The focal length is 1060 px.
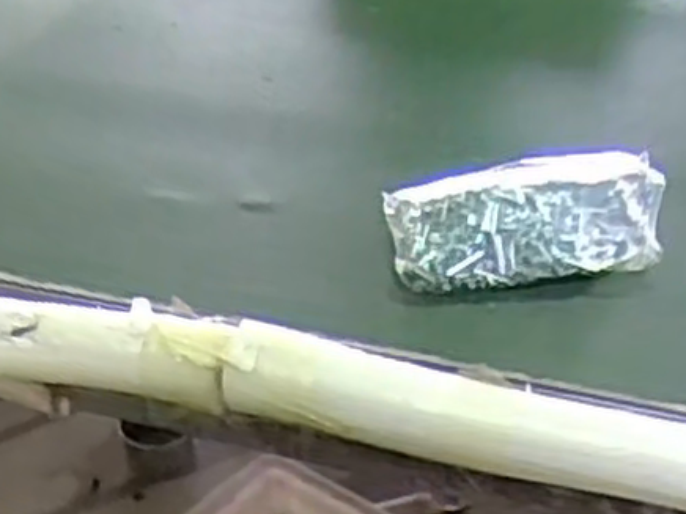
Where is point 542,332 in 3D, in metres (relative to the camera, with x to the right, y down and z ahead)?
(0.191, 0.074, 1.034)

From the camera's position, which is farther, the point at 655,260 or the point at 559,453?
the point at 655,260

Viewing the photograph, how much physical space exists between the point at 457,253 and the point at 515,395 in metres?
0.202

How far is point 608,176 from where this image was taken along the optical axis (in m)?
1.149

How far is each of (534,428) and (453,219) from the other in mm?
295

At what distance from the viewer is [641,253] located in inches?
44.33

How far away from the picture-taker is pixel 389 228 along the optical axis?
3.849 ft

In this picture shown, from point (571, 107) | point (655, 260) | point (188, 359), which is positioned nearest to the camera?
point (188, 359)

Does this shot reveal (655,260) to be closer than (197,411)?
No

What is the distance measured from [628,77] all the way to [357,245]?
2.224 feet

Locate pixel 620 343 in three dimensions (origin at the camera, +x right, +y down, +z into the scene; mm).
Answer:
(269, 85, 1043)

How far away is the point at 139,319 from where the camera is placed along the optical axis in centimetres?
95.1

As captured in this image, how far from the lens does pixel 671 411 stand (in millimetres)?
884

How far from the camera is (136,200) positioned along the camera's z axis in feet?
3.942

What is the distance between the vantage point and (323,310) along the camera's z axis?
114.5 centimetres

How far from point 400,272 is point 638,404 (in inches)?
11.02

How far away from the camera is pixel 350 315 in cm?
103.5

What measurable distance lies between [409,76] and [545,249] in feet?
2.024

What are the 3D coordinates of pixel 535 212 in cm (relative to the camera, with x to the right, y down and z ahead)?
(20.3, -4.4, 114.9)

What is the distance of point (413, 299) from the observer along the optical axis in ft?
3.461

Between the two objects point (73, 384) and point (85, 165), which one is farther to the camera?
point (85, 165)

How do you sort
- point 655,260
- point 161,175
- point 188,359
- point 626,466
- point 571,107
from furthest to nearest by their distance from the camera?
point 571,107 → point 161,175 → point 655,260 → point 188,359 → point 626,466

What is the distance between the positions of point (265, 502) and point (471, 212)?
101.9 centimetres
